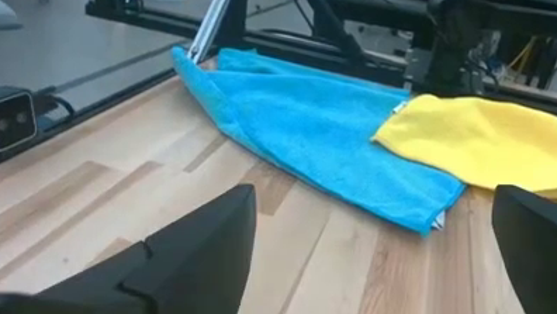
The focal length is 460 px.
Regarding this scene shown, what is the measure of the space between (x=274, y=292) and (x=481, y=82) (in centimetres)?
53.0

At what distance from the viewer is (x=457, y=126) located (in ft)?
1.67

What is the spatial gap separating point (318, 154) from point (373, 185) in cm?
7.1

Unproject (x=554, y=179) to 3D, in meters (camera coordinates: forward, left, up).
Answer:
(0.436, -0.280, -0.024)

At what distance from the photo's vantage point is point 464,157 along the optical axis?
0.48 metres

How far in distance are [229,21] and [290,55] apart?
114 millimetres

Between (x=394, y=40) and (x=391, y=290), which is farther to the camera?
(x=394, y=40)

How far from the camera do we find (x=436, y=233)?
1.273 feet

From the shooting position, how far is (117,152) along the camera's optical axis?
45.3cm

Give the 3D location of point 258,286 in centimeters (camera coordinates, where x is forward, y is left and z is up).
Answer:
(32.1, 1.2, -8.7)

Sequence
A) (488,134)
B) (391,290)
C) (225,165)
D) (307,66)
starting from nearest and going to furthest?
1. (391,290)
2. (225,165)
3. (488,134)
4. (307,66)

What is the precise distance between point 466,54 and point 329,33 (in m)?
0.22

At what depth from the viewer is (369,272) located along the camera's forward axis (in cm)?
34.0

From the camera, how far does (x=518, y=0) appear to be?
0.59m

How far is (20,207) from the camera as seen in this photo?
370 millimetres

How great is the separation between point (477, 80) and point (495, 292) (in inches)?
17.23

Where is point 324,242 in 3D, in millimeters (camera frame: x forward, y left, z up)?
(366, -37, -67)

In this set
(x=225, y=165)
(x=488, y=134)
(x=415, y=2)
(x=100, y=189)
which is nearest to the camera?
(x=100, y=189)

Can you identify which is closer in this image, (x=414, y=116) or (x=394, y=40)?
(x=414, y=116)

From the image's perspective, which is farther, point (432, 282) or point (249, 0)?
point (249, 0)

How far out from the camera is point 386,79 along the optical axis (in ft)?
2.32

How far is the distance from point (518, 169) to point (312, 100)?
247mm

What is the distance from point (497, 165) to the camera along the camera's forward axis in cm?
47.0
